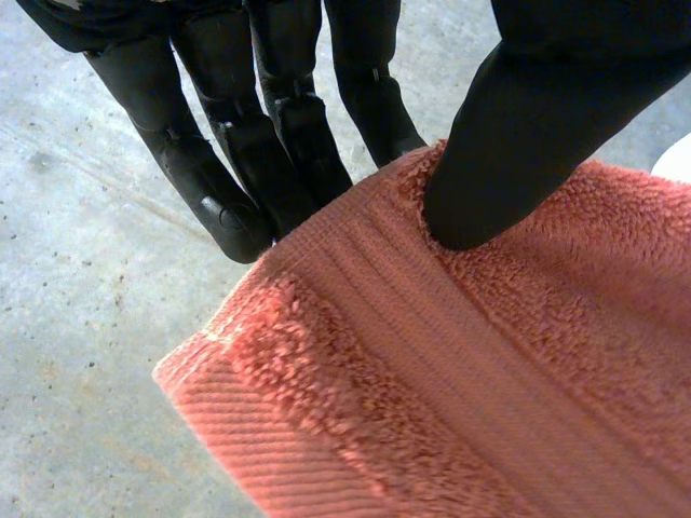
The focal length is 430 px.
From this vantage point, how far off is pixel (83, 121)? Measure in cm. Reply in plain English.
Roughly 76.3 centimeters from the viewpoint.
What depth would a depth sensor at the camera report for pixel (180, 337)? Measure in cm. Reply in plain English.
Pixel (180, 337) sits about 67.6 centimeters away.
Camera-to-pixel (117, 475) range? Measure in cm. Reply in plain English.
60.1 centimeters, roughly.
